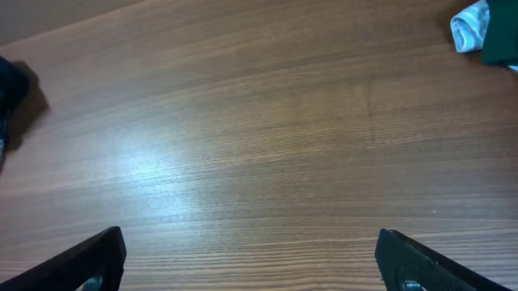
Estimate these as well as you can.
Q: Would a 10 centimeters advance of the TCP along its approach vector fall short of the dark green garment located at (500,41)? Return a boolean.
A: true
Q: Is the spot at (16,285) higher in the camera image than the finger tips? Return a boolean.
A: false
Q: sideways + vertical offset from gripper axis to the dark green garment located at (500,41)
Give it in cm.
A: 30.9 centimeters right / 5.3 centimeters up
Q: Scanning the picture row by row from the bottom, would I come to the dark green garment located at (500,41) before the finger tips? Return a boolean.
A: false
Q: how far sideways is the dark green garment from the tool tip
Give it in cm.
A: 30.9 centimeters right
